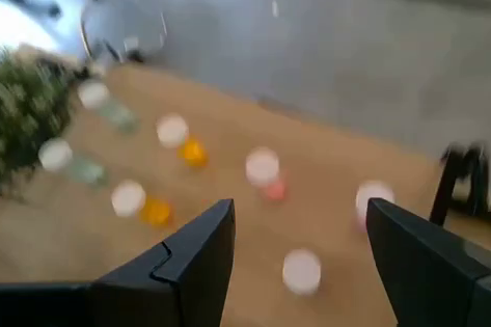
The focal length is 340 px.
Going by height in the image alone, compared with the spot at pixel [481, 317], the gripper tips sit higher.
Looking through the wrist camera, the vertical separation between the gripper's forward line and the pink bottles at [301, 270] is 10.1cm down.
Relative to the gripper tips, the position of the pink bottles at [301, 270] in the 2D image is lower.
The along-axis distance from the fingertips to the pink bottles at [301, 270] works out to 9.4cm.
